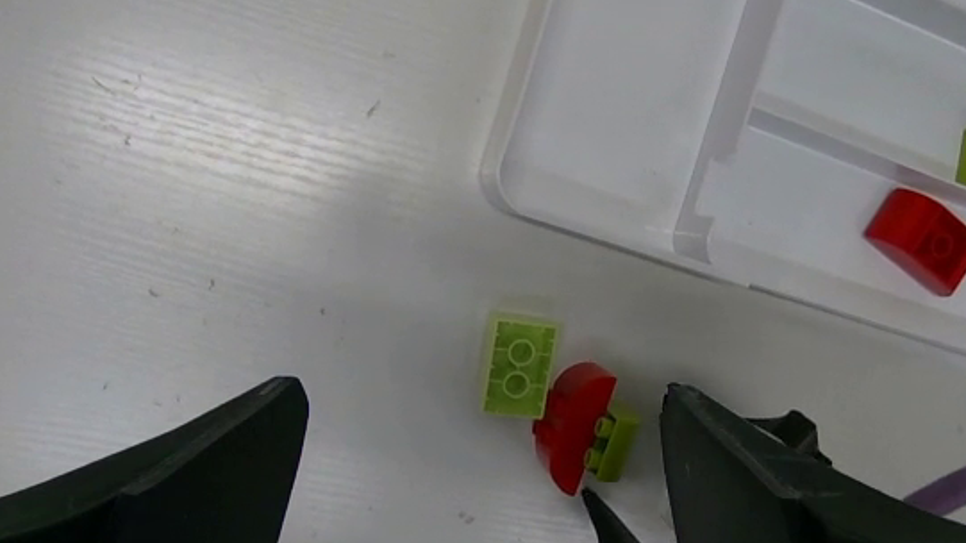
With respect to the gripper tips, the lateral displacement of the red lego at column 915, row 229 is 22.2 centimetres to the right.
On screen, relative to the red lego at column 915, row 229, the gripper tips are lower.
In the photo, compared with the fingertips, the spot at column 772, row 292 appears higher.
